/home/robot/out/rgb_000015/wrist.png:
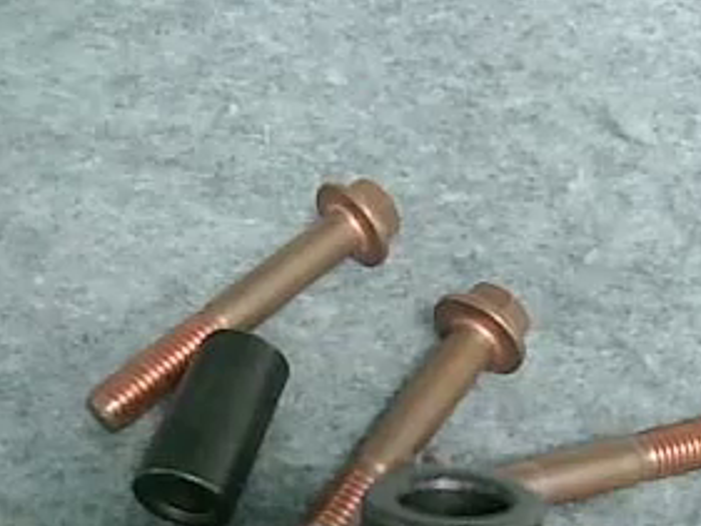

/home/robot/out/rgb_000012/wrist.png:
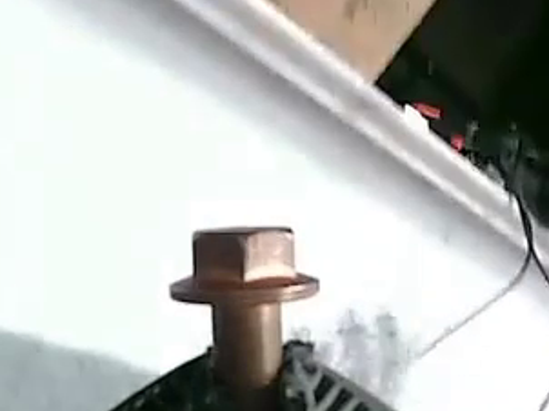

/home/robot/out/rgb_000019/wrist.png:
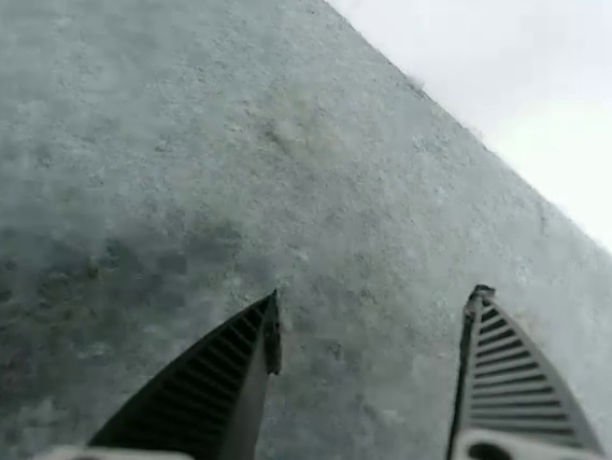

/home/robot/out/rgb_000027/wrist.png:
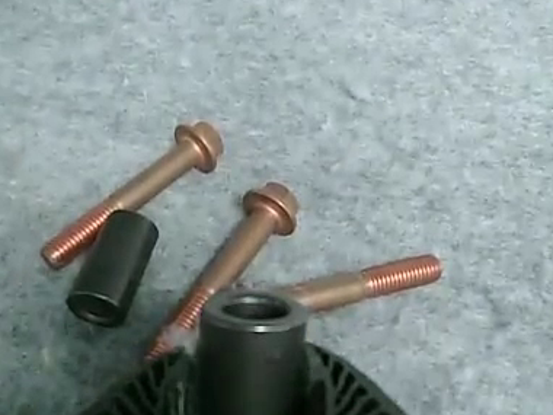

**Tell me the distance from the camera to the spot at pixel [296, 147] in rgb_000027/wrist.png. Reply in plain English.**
The spot at pixel [296, 147] in rgb_000027/wrist.png appears at a camera distance of 258 mm.

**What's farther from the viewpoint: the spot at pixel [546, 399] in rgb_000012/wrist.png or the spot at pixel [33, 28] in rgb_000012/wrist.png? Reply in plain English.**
Between the spot at pixel [546, 399] in rgb_000012/wrist.png and the spot at pixel [33, 28] in rgb_000012/wrist.png, the one lying at greater depth is the spot at pixel [546, 399] in rgb_000012/wrist.png.

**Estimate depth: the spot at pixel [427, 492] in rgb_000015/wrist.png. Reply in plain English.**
The estimated depth of the spot at pixel [427, 492] in rgb_000015/wrist.png from the camera is 125 mm.

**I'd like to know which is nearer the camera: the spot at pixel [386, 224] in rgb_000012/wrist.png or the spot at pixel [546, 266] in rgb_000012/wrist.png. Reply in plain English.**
Of the spot at pixel [386, 224] in rgb_000012/wrist.png and the spot at pixel [546, 266] in rgb_000012/wrist.png, the shallower in depth is the spot at pixel [386, 224] in rgb_000012/wrist.png.

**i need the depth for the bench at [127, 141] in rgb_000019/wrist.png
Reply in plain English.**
From the lens, the bench at [127, 141] in rgb_000019/wrist.png is about 218 mm away.

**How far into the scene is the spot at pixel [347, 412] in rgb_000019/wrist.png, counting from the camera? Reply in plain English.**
Measured from the camera, the spot at pixel [347, 412] in rgb_000019/wrist.png is 204 mm away.

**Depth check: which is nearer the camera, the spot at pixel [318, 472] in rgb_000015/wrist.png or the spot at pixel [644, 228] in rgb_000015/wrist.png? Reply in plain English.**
Comparing how far the spot at pixel [318, 472] in rgb_000015/wrist.png and the spot at pixel [644, 228] in rgb_000015/wrist.png are from the camera, the nearer is the spot at pixel [318, 472] in rgb_000015/wrist.png.

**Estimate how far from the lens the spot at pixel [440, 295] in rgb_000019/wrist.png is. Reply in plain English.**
In camera coordinates, the spot at pixel [440, 295] in rgb_000019/wrist.png has a depth of 279 mm.

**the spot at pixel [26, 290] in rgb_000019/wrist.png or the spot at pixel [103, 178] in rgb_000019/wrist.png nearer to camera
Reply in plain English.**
Out of the spot at pixel [26, 290] in rgb_000019/wrist.png and the spot at pixel [103, 178] in rgb_000019/wrist.png, closest to the camera is the spot at pixel [26, 290] in rgb_000019/wrist.png.

